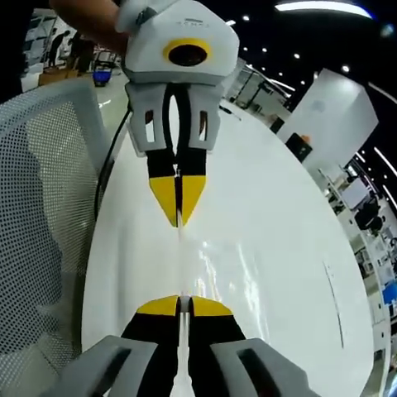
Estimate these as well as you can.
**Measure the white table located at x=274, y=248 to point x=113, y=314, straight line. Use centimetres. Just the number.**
31.5

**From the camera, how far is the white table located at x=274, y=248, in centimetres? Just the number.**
33.1

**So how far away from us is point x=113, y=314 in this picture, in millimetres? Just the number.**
134

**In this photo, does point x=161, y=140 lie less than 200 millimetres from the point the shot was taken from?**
yep

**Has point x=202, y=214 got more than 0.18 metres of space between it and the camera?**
yep

